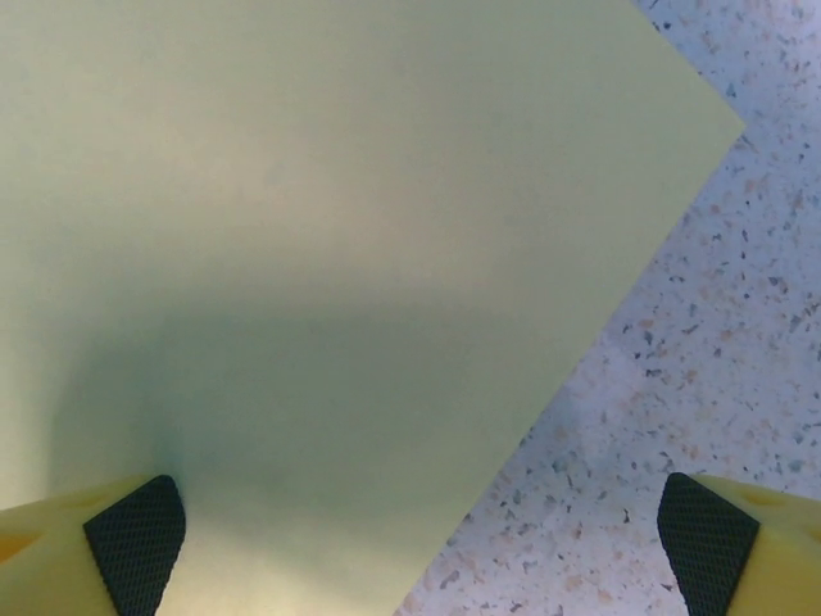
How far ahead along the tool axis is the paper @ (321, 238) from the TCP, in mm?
25 mm.
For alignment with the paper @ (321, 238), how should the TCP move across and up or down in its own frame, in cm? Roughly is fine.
Left: 2 cm, then up: 4 cm.
